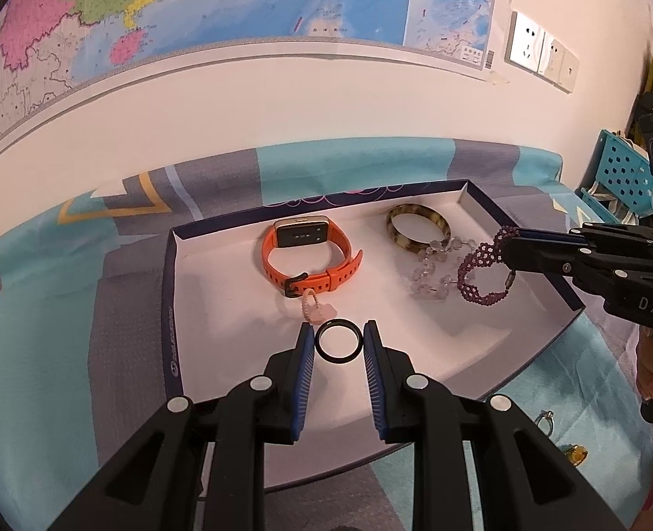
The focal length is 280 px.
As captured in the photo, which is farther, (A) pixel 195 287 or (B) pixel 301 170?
(B) pixel 301 170

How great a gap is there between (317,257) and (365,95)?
0.187 m

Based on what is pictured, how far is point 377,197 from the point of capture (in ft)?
0.796

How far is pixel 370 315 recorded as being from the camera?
18.5cm

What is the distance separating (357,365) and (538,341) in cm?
15.3

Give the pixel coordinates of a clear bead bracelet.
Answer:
(434,272)

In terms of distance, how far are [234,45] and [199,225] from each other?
165 mm

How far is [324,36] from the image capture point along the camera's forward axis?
197 mm

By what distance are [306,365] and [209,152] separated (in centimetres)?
23.9

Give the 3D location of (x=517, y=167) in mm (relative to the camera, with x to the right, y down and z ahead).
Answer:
(337, -172, 384)

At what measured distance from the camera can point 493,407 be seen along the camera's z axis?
0.201 feet

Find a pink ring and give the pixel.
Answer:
(317, 310)

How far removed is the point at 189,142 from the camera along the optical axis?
23.0 centimetres

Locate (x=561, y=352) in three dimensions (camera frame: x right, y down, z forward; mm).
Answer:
(196, 75, 162)

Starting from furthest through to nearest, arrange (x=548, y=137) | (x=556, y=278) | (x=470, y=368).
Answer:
(x=548, y=137) > (x=556, y=278) > (x=470, y=368)

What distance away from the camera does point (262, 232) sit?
22.1 cm

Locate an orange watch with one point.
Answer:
[310,253]

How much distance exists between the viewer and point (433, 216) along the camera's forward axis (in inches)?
10.03

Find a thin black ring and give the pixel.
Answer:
[339, 342]

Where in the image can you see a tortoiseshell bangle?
(418, 229)

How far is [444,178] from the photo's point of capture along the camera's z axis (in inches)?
13.66

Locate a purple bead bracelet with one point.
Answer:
(481, 265)

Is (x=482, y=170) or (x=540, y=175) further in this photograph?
(x=540, y=175)
